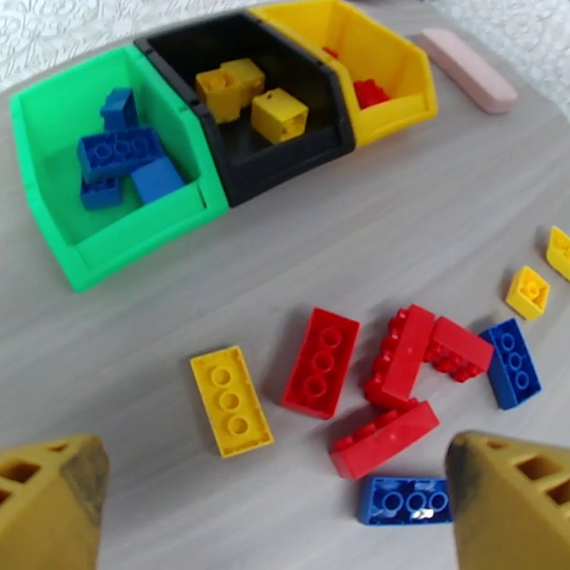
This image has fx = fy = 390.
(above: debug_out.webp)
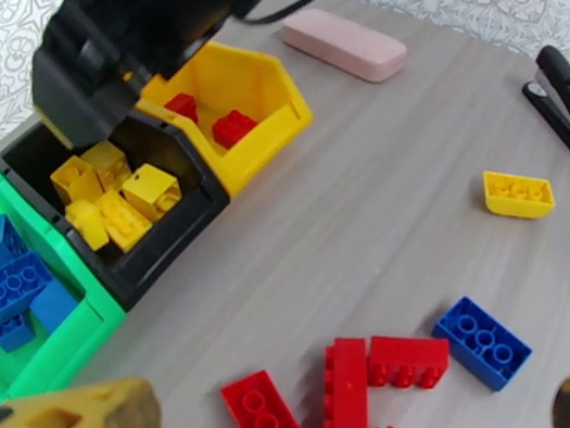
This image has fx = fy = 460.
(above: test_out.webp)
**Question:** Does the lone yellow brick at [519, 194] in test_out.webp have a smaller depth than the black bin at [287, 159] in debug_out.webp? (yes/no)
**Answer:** no

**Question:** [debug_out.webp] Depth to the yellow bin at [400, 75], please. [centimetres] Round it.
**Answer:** 35

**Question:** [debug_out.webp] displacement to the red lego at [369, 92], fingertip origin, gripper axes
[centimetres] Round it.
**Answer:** 10 right, then 8 up, then 34 forward

